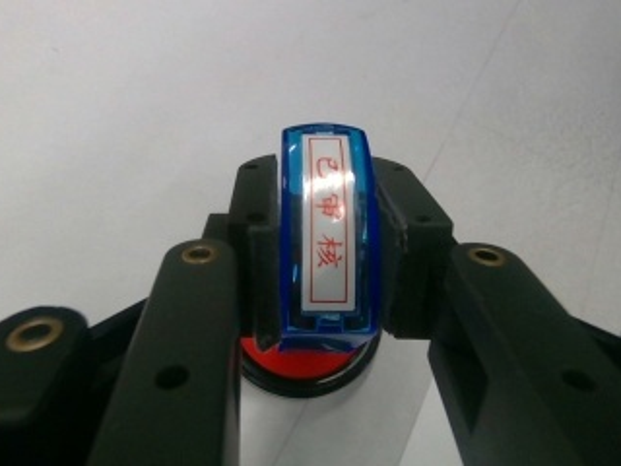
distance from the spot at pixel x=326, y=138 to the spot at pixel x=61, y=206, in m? 0.147 metres.
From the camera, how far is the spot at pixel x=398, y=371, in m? 0.176 metres.
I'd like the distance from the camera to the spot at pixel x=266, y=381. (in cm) 15.6 centimetres.
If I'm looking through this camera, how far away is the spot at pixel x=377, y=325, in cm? 9.9 centimetres.
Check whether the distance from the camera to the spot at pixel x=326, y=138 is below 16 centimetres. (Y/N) Y.
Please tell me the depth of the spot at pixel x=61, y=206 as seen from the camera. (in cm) 19.0 centimetres.
